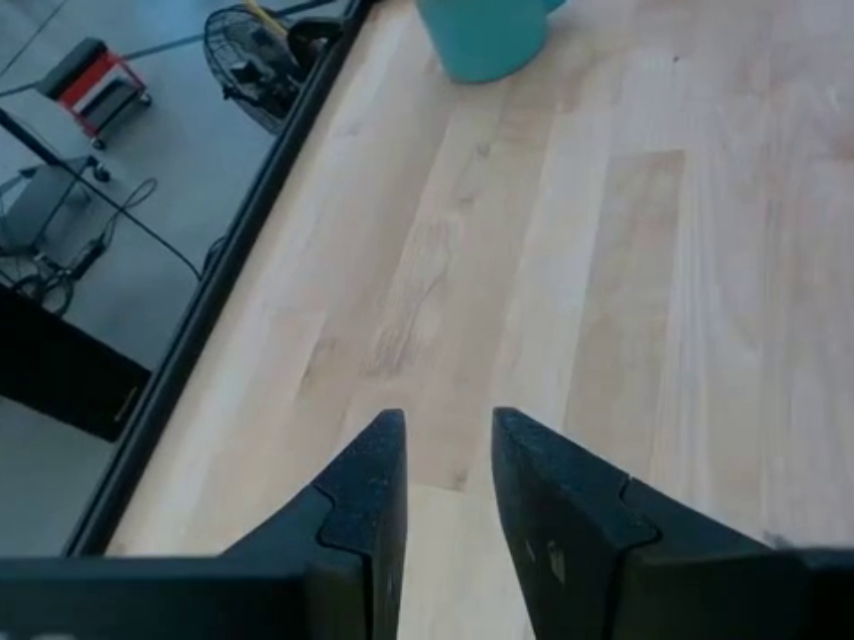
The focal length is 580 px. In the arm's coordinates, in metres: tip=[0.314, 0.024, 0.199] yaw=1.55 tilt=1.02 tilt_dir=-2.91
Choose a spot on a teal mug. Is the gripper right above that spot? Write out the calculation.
Teal mug: pixel (486, 32)
Spot straight below the gripper: (584, 610)
Error right in the image ≈ 0.009 m (as if seen from straight overhead; perspective puts the point's pixel left of the landing spot)
Error up in the image ≈ 0.420 m
Image right, in the arm's axes = (cos(yaw), sin(yaw)) = (cos(1.55), sin(1.55)) = (0.021, 1.000)
Image up, in the arm's axes = (-sin(yaw), cos(yaw)) = (-1.000, 0.021)
Move = error right × image right + error up × image up = 0.009 × (0.021, 1.000) + 0.420 × (-1.000, 0.021) = (-0.420, 0.018) m
New position = tip + move = (0.314, 0.024) + (-0.420, 0.018) = (-0.106, 0.042) m
Distance to move = √((-0.420)² + 0.018²) = 0.420 m
Lined up (within 0.02 m)? 0.420 ≥ 0.02, so no
